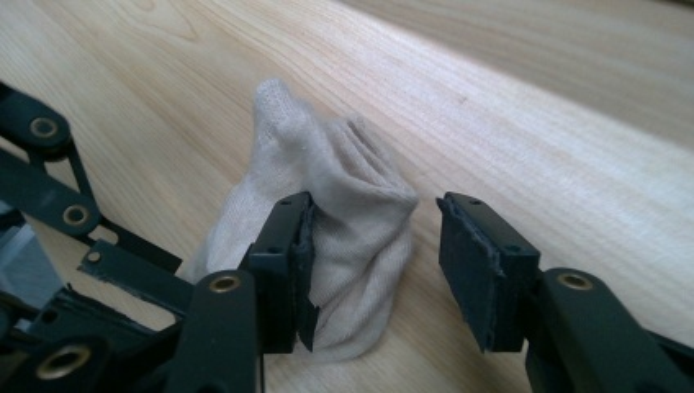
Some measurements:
Q: Estimate the camera's range to the sock seen at column 328, row 246.
A: Estimated at 9.3 cm.
Q: how far is the spot at column 139, row 198 from the sock seen at column 328, row 246 in real life
A: Close to 11.0 cm.
Q: Range to the spot at column 663, row 87?
A: Depth: 10.8 cm.
Q: So how far away from us is the spot at column 121, row 144 in this picture?
A: Depth: 17.4 cm.
Q: Work out how far the spot at column 665, row 95 is from the camera's viewpoint.
A: Depth: 10.8 cm.
Q: Give the depth of the spot at column 411, row 257 relative to the camera.
A: 10.8 cm.
Q: What is the direct line distance between the spot at column 665, row 95 and the spot at column 370, row 318?
A: About 11.1 cm apart.
